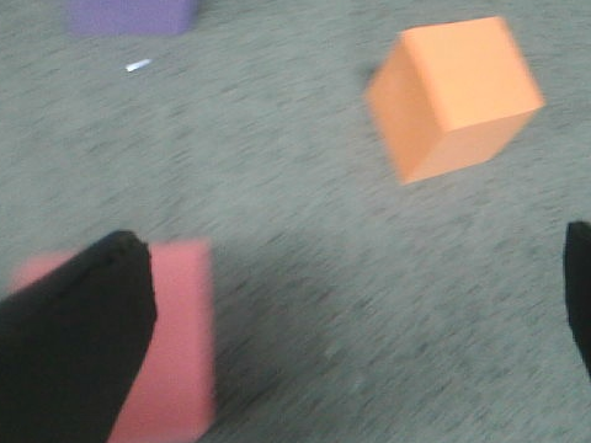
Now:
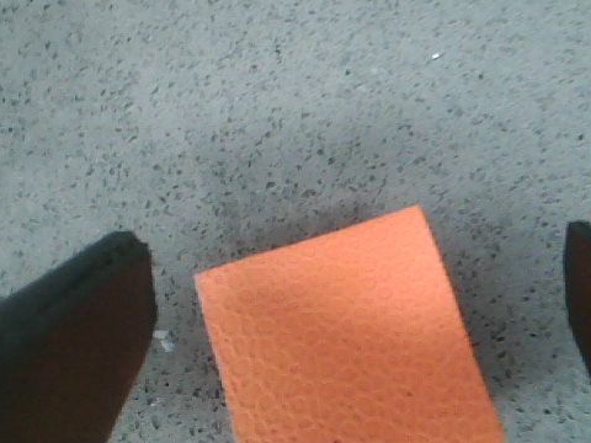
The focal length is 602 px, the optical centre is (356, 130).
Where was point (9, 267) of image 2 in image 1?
[241, 64]
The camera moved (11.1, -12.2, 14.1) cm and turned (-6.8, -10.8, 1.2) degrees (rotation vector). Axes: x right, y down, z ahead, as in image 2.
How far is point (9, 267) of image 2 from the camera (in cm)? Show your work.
In image 1: (241, 64)
Lens distortion: small
With the camera's turn undone = (241, 64) rotated by (6.8, 10.8, -1.2) degrees = (353, -7)
Parallax in x = 353 - 9 = 344 px
Pixels from centre = 353 - 356 = -3 px
Depth = (focal length × move right - pixels from centre × move ahead) / parallax = (602 × 11.1 - (-3) × 14.1) / 344 = (6682.2 - (-42.3)) / 344 = 6724.5 / 344 = 19.5 cm
